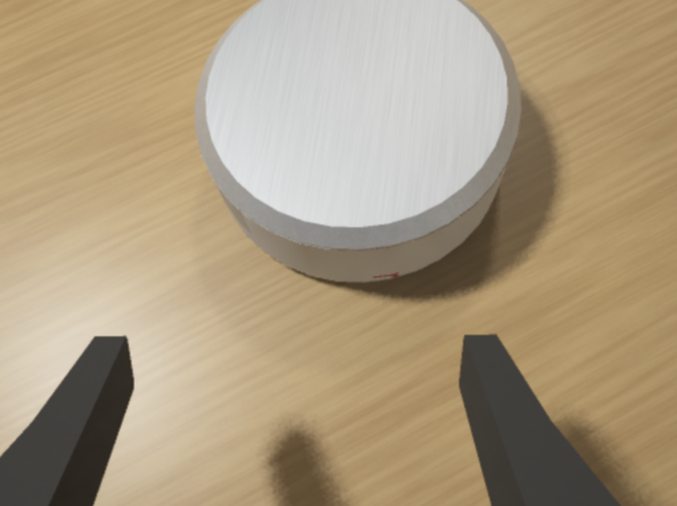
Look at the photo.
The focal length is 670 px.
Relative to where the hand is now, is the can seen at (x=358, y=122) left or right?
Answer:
right
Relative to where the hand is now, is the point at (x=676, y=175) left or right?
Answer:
right
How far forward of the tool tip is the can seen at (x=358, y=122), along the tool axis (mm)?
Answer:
57 millimeters
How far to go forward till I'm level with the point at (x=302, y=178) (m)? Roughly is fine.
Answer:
0.05 meters
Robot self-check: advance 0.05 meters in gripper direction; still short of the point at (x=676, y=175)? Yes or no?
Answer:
yes
